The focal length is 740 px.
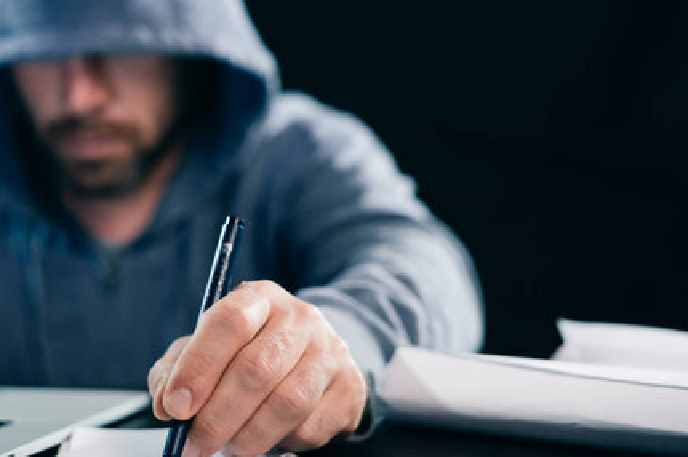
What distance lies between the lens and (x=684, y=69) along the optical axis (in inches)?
66.9

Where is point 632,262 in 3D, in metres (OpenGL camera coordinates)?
(0.67, -0.08, -1.76)

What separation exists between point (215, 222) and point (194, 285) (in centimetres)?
13

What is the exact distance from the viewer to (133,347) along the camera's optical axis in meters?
1.43

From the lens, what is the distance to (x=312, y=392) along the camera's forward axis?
1.76 ft

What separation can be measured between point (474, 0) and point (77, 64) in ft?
3.11

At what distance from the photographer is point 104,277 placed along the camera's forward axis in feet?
4.64

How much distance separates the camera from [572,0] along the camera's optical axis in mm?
1744

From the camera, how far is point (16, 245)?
1.44 metres

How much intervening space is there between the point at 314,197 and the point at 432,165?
455 mm

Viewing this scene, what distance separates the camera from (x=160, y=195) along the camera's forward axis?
61.9 inches

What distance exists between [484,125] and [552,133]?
0.16 meters

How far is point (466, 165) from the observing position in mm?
1797

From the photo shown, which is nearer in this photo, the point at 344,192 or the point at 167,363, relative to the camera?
the point at 167,363

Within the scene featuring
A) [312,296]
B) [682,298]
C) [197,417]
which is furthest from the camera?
[682,298]

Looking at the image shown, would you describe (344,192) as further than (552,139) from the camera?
No

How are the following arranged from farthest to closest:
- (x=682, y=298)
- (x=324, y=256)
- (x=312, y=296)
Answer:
(x=682, y=298)
(x=324, y=256)
(x=312, y=296)

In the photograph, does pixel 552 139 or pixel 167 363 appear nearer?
pixel 167 363

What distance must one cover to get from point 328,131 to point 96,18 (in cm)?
55

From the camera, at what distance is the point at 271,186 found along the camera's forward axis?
1503mm

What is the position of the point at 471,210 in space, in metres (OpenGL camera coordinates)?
(0.30, 0.04, -1.78)

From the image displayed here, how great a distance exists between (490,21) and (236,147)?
0.74m

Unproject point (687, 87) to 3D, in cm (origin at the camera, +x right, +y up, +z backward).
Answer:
(77, 32, -170)
